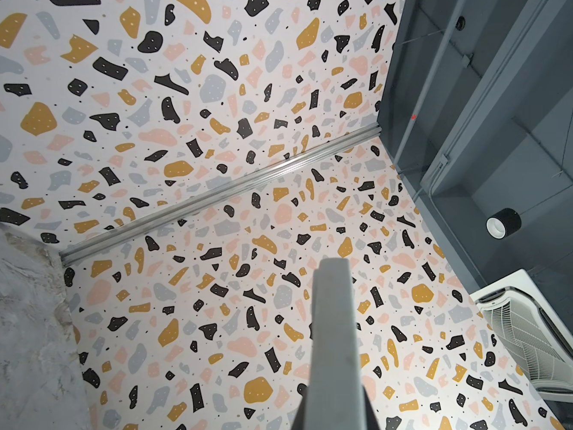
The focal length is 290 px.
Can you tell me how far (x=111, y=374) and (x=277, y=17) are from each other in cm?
80.2

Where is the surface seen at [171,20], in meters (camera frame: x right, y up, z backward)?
(-0.177, 0.288, -0.525)

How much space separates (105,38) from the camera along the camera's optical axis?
512mm

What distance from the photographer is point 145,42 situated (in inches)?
21.06

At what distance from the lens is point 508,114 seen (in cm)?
229.9

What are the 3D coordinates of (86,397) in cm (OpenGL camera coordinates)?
(-40.0, -34.7, -63.0)

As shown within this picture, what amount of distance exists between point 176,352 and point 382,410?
1.701 feet

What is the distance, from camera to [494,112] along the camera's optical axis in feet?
7.19

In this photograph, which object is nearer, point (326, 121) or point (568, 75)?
point (326, 121)

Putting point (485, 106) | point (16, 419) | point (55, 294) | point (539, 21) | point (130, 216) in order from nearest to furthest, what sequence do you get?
point (16, 419) < point (55, 294) < point (130, 216) < point (539, 21) < point (485, 106)

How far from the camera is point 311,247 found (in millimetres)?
835

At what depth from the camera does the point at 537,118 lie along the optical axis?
7.111ft

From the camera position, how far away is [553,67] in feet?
6.47

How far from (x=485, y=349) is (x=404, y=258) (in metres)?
0.31

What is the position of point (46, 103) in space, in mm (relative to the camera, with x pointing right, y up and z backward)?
(-379, 164, -550)

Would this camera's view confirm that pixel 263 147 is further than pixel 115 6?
Yes

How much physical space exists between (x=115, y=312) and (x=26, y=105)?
0.46 meters

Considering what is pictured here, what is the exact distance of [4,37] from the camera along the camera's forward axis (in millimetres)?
470

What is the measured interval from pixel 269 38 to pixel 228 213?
0.44 m

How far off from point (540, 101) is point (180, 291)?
2861 mm

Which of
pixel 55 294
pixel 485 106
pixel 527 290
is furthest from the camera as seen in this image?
pixel 485 106

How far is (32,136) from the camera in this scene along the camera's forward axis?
0.58m

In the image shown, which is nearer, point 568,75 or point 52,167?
point 52,167
